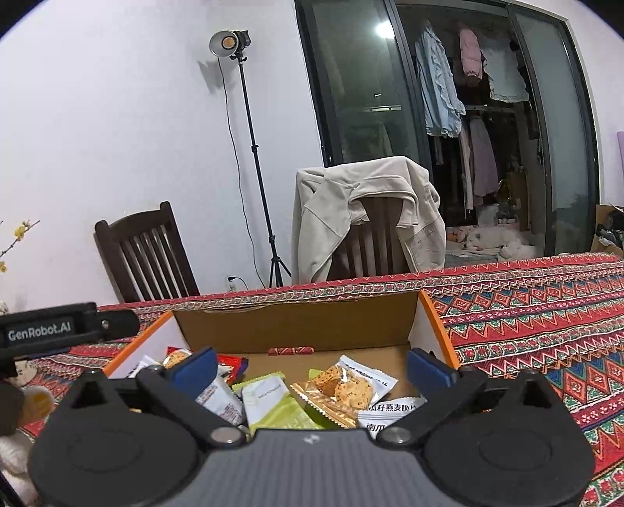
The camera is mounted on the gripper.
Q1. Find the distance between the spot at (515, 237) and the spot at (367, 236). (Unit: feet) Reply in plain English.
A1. About 7.7 ft, straight-line.

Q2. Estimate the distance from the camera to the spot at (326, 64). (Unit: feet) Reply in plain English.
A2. 4.9 ft from the camera.

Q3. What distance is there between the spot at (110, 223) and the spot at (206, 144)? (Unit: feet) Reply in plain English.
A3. Looks like 2.6 ft.

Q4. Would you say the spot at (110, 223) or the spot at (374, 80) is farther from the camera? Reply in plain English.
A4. Farther: the spot at (374, 80)

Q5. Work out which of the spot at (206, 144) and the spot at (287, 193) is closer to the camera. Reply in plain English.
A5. Pretty sure it's the spot at (206, 144).

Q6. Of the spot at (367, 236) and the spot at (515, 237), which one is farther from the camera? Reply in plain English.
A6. Probably the spot at (515, 237).

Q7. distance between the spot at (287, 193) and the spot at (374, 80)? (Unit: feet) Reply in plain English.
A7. That's roughly 3.2 ft.

